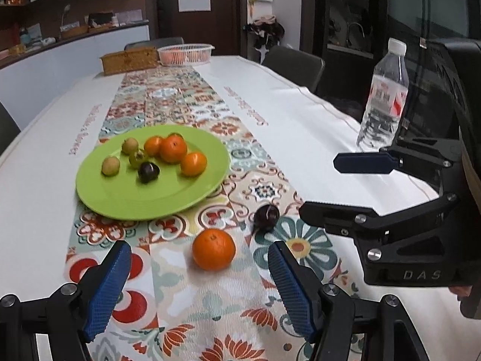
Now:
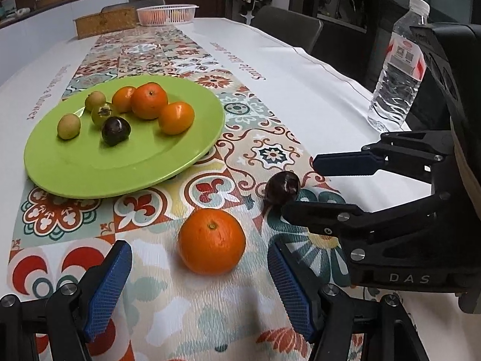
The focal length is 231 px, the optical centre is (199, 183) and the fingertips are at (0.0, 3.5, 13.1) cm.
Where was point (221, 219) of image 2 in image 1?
[220, 234]
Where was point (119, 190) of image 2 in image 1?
[152, 215]
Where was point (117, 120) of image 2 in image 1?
[149, 164]
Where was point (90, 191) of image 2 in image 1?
[130, 215]
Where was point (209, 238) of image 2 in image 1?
[210, 245]
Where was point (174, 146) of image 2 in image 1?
[192, 185]
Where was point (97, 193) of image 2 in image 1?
[136, 217]
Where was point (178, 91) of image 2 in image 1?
[195, 141]
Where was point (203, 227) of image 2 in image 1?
[207, 239]
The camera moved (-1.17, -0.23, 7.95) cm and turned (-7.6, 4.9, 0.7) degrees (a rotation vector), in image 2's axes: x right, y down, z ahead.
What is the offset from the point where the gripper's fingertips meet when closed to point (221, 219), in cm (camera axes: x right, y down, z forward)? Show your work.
Same point in image 1: (220, 234)
Lens distortion: small
Corrected for the turn = (220, 234) rotated by (7.6, -4.9, -0.7) degrees = (200, 202)
Parallax in x = 200 - 221 = -21 px
Pixels from centre = 200 - 199 = 1 px
Depth = (focal length * move right - pixels from centre * move ahead) / parallax = (231 * (-1.17) - 1 * 7.95) / (-21) = (-270.27 - 7.95) / (-21) = -278.22 / (-21) = 13.2 cm
Right of the camera = (x - centre x) * depth / focal length = (221 - 199) * 13.2 / 231 = 1.3 cm
Down from the camera = (y - centre y) * depth / focal length = (219 - 183) * 13.2 / 231 = 2.1 cm
From the fingertips = (right, down, depth) - fingertips = (1.3, 2.1, 13.2) - (0.0, 3.5, 13.1) = (1.3, -1.4, 0.1) cm
If I closed now, would that point be between the fingertips? maybe
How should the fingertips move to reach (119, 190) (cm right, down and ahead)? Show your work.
Same point in image 1: (152, 215)
Lens distortion: too large to triangulate
Depth ≈ 15.4 cm
Right of the camera ≈ -5.6 cm
Down from the camera ≈ 0.5 cm
From the fingertips = (right, down, depth) - fingertips = (-5.6, 0.5, 15.4) - (0.0, 3.5, 13.1) = (-5.6, -3.0, 2.3) cm
If I closed now, would that point be between the fingertips? no
